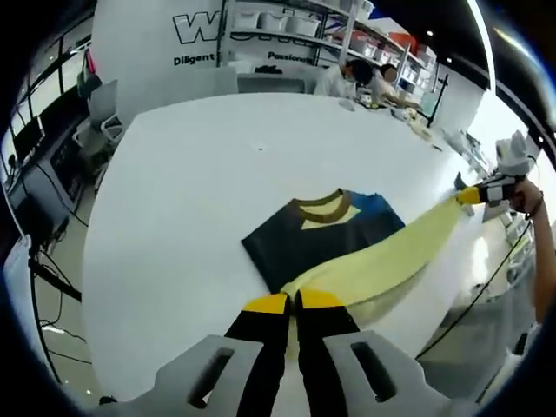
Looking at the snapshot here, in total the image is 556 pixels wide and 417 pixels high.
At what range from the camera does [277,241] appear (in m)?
0.30

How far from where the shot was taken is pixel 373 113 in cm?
100.7

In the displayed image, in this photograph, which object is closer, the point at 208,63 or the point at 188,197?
the point at 188,197

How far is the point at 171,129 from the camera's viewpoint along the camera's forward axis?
0.52 meters

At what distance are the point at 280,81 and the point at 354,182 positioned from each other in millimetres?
1952

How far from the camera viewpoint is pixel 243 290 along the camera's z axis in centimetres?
24.2

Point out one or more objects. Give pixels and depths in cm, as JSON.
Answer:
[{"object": "garment", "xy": [326, 239], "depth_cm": 31.3}, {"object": "desk", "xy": [191, 174], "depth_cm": 38.3}]

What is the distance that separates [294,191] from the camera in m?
0.39

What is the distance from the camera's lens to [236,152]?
456 mm

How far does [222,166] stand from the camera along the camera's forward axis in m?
0.41

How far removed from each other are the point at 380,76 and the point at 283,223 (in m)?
2.61

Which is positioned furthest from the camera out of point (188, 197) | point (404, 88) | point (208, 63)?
point (404, 88)

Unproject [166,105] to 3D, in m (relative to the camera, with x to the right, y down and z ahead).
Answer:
(-0.652, -0.577, 0.763)

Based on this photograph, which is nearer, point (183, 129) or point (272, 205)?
point (272, 205)

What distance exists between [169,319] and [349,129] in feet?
2.69

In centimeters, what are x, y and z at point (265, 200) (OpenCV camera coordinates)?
(-3.3, -1.6, 36.0)

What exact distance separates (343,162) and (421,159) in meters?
0.53

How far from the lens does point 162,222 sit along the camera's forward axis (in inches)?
11.43
